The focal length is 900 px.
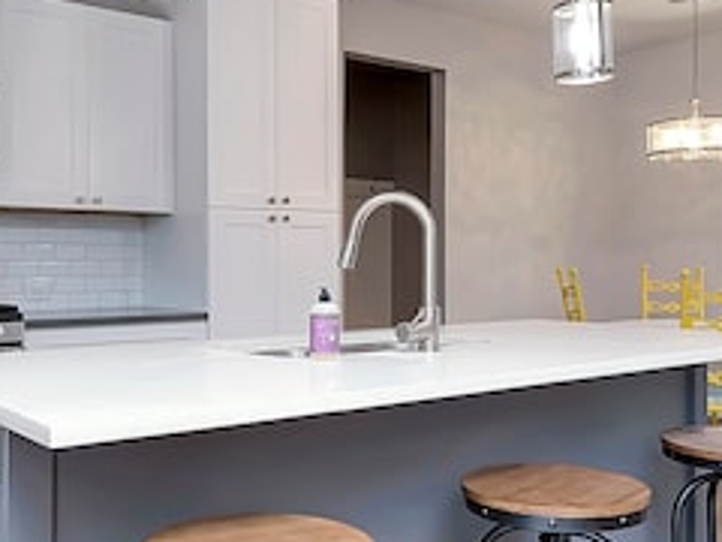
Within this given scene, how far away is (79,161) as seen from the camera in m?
3.92

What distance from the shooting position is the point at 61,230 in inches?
163

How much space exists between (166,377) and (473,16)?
4932 millimetres

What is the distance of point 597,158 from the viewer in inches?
280

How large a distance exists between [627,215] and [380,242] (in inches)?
79.5

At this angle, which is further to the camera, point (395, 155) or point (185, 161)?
point (395, 155)

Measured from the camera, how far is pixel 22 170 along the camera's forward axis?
373 cm

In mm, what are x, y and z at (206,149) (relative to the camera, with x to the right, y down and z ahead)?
(-724, -560, 4061)

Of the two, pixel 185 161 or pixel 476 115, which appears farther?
pixel 476 115

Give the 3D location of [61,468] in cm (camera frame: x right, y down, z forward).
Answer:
(-53, 34, 153)

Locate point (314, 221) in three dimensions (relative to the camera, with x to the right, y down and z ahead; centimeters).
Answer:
(-25, -25, 451)

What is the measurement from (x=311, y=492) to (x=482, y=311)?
4417 mm

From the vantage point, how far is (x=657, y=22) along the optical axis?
6298 millimetres

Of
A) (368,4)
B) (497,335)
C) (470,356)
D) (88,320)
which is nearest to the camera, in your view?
(470,356)

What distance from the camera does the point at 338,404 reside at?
1.49 m

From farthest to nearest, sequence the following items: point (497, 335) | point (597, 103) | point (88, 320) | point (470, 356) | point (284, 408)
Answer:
point (597, 103) → point (88, 320) → point (497, 335) → point (470, 356) → point (284, 408)

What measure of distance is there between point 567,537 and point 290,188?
9.01 ft

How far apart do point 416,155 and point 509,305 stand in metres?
1.80

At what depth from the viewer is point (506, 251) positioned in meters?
6.42

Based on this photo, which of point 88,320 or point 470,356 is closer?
point 470,356

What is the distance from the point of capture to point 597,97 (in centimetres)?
710

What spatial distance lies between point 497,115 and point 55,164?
3447 mm

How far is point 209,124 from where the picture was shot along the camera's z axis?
4061mm
